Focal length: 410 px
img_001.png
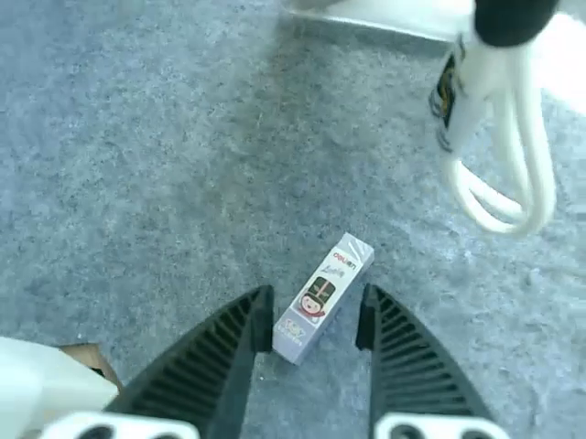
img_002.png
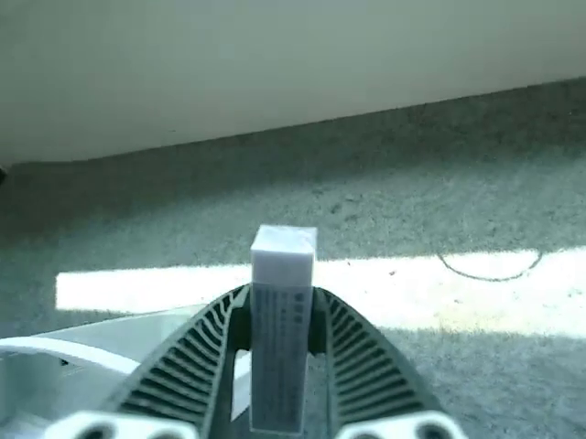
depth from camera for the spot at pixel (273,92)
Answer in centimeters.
49.0
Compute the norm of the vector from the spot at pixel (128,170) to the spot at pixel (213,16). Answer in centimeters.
26.5
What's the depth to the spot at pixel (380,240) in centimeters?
38.3
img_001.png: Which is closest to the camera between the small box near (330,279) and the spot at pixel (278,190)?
small box near (330,279)
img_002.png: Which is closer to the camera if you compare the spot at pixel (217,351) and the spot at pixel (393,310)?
spot at pixel (217,351)
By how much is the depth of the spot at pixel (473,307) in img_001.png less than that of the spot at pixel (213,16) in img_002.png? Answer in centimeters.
24.5
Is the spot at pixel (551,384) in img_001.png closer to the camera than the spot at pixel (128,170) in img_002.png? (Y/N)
Y
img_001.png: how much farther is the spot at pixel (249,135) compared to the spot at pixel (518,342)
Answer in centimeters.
6.8
